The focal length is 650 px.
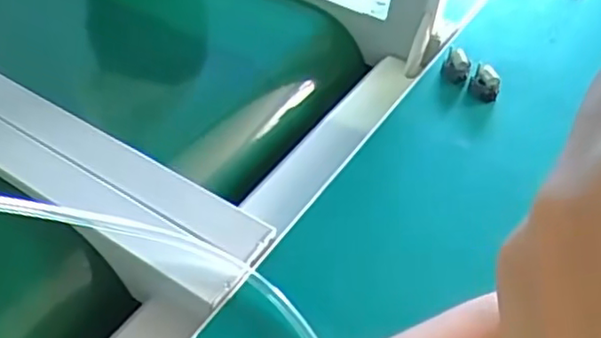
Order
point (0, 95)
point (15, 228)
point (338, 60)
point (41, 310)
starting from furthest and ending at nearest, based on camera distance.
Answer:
point (338, 60)
point (0, 95)
point (41, 310)
point (15, 228)

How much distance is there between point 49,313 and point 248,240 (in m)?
0.144

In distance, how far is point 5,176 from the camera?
486mm

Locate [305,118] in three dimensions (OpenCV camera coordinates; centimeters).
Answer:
(0.5, -5.3, 67.4)

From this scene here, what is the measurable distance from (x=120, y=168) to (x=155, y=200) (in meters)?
0.046

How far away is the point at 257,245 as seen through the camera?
18.06 inches

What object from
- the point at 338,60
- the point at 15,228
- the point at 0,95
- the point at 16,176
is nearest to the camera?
the point at 15,228

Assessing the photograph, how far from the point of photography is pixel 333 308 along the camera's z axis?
1.431ft

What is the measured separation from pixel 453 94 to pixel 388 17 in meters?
0.123

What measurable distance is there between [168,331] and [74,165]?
0.159 metres

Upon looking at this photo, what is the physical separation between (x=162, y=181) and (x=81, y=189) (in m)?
0.062

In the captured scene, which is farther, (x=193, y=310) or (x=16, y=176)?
(x=16, y=176)

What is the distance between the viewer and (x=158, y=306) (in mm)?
451

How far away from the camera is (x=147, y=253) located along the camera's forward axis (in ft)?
1.432

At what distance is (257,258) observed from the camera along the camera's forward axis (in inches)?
17.77

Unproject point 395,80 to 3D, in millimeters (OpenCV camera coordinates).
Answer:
(95, -89, 661)

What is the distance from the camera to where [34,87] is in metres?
1.859

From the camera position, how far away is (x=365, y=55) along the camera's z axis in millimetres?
710

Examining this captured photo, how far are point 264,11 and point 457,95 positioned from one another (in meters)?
0.230

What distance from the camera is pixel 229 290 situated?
0.428 metres

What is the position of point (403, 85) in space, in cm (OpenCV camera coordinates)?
(10.2, -8.3, 65.7)

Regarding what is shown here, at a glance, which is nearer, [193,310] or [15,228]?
[15,228]
